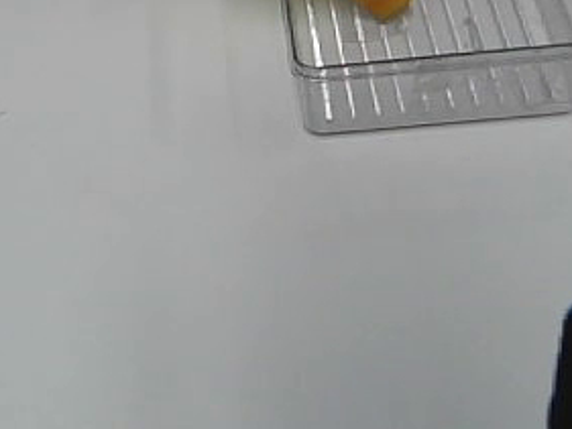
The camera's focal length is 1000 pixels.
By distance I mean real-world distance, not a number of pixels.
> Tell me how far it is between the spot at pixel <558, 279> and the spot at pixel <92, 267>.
18 centimeters
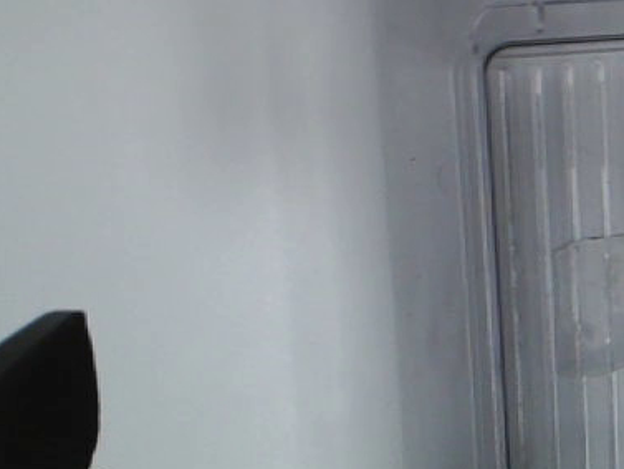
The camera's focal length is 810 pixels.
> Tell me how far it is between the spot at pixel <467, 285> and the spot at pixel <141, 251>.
12 centimeters
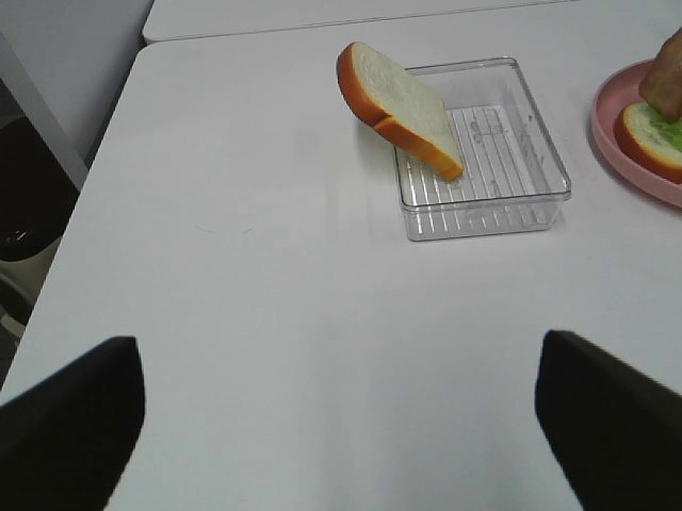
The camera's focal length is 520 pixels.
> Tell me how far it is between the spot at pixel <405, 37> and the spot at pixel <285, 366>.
45 centimeters
